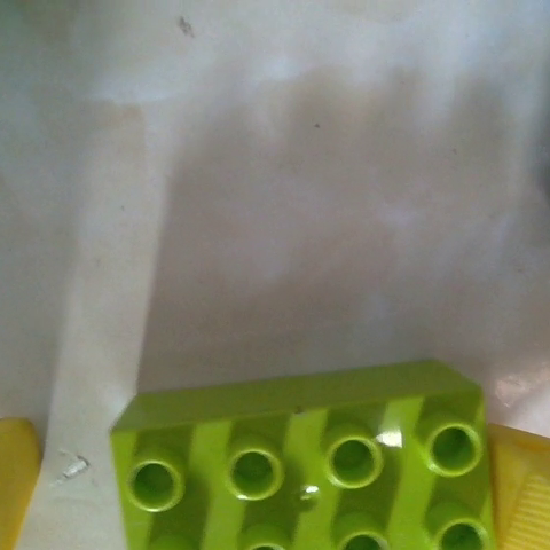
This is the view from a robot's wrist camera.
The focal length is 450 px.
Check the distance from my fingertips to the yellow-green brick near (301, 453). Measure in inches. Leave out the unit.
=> 1
